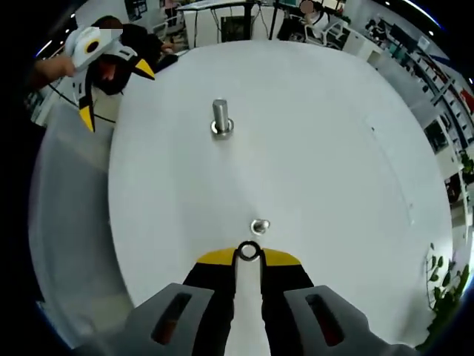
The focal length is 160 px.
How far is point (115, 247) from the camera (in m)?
0.175
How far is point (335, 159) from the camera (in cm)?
23.8
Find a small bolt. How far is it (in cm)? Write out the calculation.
Location: (259, 226)
Endpoints: (250, 226), (269, 226)
Size in the image = 269 − 250 = 19 px
Real size ≈ 2.4 cm
Depth = focal length × real size / size in the image = 160 × 2.4 / 19 = 20.2 cm
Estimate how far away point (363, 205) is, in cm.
21.1
